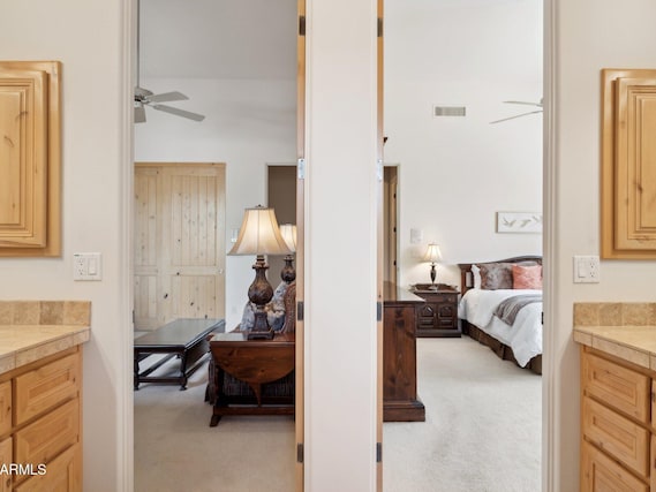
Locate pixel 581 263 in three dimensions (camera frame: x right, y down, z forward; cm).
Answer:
(103, 7, 151)

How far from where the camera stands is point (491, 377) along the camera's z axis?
11.7 ft

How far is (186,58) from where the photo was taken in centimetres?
451

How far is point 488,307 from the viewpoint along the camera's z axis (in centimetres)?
456

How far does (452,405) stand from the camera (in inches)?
116

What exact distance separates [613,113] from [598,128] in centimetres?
8

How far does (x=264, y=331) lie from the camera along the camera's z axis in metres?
2.53

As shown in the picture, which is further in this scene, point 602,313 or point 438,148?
point 438,148

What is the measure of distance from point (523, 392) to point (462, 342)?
1.70m

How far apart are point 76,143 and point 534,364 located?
162 inches

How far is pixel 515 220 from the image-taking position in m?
5.60

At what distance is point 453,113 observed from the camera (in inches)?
222

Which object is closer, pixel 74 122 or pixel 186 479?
pixel 74 122

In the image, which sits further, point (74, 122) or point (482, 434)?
point (482, 434)

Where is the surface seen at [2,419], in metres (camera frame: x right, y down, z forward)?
(-1.02, 0.55, 1.18)

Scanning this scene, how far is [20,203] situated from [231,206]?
3501mm

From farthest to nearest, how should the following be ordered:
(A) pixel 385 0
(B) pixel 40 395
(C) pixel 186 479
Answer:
(A) pixel 385 0 > (C) pixel 186 479 > (B) pixel 40 395

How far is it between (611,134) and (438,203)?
4160 mm

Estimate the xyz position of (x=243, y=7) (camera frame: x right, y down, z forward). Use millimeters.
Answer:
(-795, -2254, 3532)

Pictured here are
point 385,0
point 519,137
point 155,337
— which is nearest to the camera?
point 155,337

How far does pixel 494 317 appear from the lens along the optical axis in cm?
433

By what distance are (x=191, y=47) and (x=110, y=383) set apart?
157 inches

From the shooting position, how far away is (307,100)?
5.09ft
